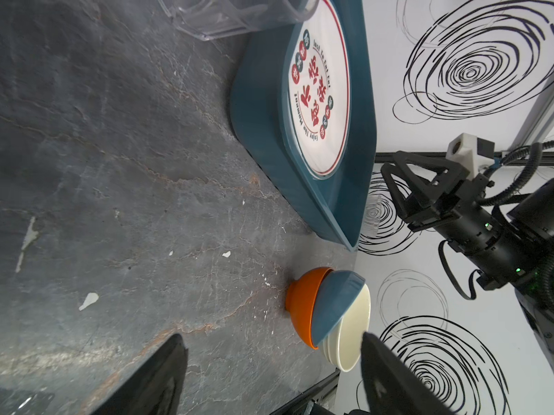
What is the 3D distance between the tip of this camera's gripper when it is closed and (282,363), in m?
0.335

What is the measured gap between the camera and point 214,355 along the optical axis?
0.770 ft

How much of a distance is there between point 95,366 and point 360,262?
80.9cm

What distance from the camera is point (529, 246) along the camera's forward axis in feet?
0.943

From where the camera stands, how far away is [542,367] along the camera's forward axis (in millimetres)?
568

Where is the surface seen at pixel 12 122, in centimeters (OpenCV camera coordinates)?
(-12.1, -3.7, 10.5)

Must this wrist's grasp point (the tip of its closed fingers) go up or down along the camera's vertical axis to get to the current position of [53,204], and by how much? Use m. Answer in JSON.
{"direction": "up", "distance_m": 0.054}

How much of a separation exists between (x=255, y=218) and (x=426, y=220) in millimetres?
234

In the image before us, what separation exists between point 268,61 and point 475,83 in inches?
26.83

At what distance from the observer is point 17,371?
113 millimetres

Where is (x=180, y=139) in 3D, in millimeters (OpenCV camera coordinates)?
(-74, -49, 179)

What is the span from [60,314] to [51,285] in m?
0.017

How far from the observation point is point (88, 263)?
135 mm

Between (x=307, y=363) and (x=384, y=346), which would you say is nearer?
(x=384, y=346)

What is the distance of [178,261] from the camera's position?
0.187 meters

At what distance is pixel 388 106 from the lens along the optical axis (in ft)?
2.387

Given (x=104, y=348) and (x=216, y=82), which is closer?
(x=104, y=348)

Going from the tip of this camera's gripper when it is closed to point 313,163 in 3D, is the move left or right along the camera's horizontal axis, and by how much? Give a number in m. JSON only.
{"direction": "right", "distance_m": 0.048}

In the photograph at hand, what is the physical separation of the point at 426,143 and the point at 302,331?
0.785m

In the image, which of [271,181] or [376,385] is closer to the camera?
[376,385]

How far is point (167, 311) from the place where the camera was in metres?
0.183

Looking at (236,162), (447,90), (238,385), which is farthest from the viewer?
(447,90)

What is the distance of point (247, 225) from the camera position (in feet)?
0.854

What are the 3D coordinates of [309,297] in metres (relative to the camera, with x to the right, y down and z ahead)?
(0.045, 0.116, 0.318)

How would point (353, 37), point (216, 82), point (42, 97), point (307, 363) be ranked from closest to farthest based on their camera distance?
1. point (42, 97)
2. point (216, 82)
3. point (353, 37)
4. point (307, 363)

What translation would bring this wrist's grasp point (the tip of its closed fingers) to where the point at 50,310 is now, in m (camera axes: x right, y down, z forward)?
(-0.120, -0.001, 0.028)

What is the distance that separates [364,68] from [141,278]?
39.6cm
